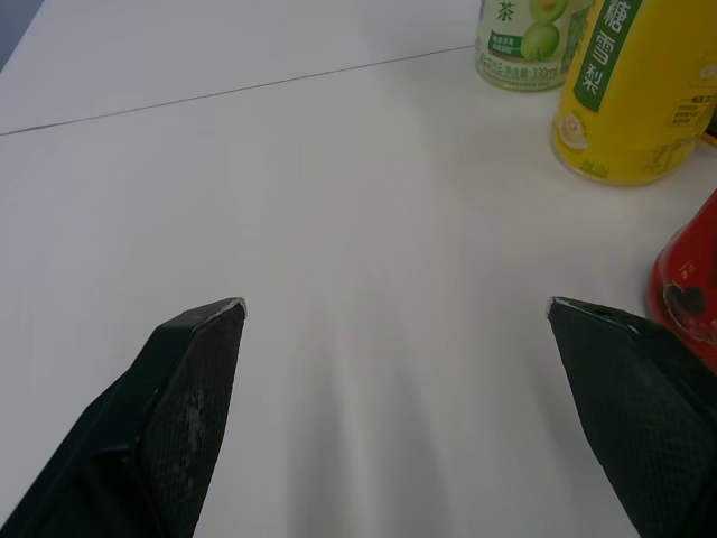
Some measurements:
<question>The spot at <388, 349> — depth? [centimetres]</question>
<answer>16.1 cm</answer>
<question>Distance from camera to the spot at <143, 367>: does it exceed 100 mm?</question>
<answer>no</answer>
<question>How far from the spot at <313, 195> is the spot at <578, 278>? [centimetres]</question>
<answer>12.1 cm</answer>
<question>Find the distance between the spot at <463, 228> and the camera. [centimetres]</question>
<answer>19.0 cm</answer>
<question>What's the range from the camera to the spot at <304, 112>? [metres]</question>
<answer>0.253 m</answer>
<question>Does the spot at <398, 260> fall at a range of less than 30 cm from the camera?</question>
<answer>yes</answer>
